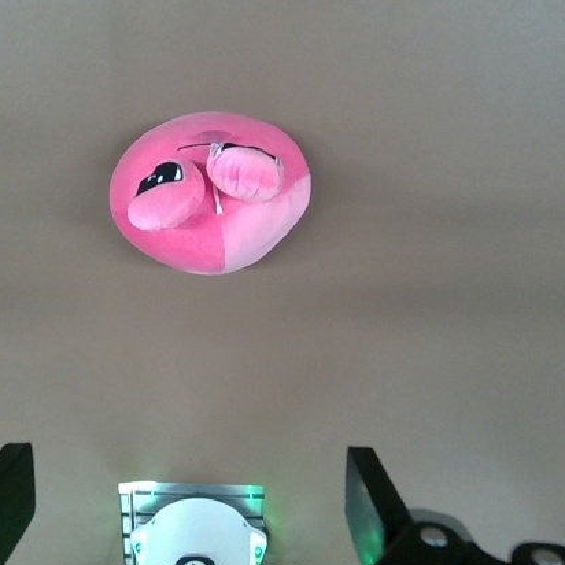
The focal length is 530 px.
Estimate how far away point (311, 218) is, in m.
0.58
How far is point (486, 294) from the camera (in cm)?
61.5
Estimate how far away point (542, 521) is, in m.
0.73
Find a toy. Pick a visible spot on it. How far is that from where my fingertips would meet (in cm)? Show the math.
Where the fingertips would meet: pixel (196, 458), depth ≈ 16.4 cm
Toy: pixel (210, 188), depth ≈ 41.6 cm
Ahead = object depth − fingertip depth = 41.6 − 16.4 = 25.2 cm
Right of the fingertips ≈ -0.5 cm
Down from the fingertips ≈ -12.0 cm
Straight-line distance = √(ahead² + right² + down²) = √(25.2² + (-0.5)² + (-12.0)²) = 27.9 cm
